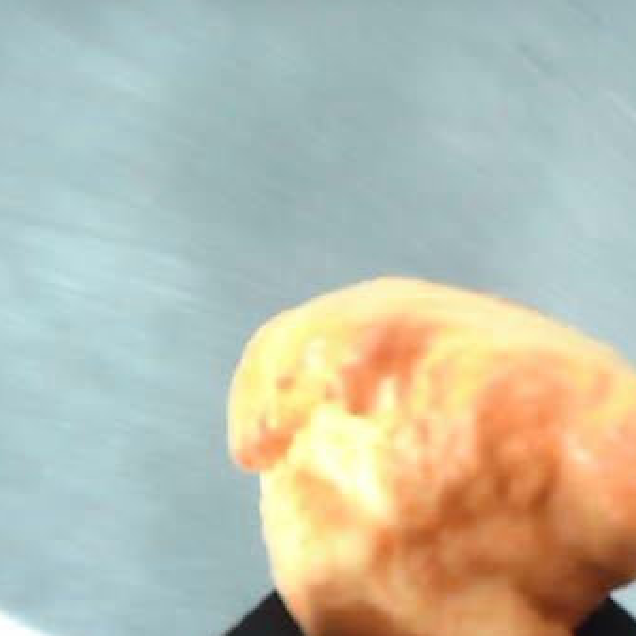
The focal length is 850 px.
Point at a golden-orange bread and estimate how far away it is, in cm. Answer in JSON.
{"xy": [455, 493], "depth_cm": 7.8}
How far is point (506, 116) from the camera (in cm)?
29.5
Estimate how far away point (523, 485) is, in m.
0.08
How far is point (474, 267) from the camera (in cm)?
29.3
